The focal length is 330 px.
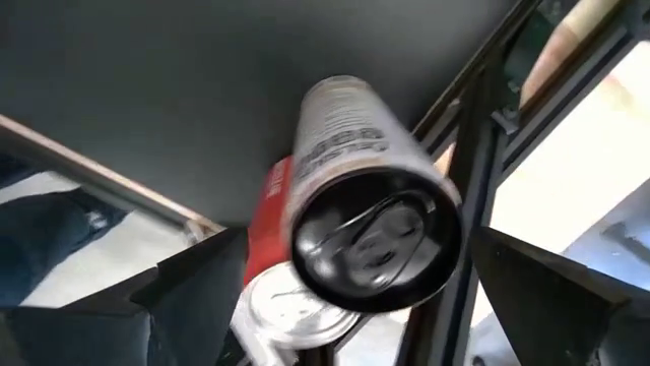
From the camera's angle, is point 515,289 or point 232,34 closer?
point 515,289

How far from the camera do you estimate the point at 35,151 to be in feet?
0.790

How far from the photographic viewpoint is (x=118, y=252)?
1115 millimetres

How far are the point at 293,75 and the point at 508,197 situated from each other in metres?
0.204

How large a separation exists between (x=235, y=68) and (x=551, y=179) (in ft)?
0.859

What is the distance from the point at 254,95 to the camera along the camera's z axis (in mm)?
232

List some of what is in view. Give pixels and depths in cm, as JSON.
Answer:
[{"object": "silver can", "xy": [371, 215], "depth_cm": 11.1}]

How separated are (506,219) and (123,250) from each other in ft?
3.957

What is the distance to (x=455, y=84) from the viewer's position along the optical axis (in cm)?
23.1

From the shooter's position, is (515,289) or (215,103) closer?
(515,289)

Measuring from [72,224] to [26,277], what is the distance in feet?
0.499

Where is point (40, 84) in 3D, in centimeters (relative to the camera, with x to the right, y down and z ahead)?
(-19.9, -6.9, 22.3)

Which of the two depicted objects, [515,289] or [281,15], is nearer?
[515,289]

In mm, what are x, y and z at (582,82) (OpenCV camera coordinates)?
(180, -74, 232)

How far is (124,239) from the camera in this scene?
1092 mm

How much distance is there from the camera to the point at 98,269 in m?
1.143

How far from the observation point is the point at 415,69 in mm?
228

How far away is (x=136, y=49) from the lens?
8.48 inches
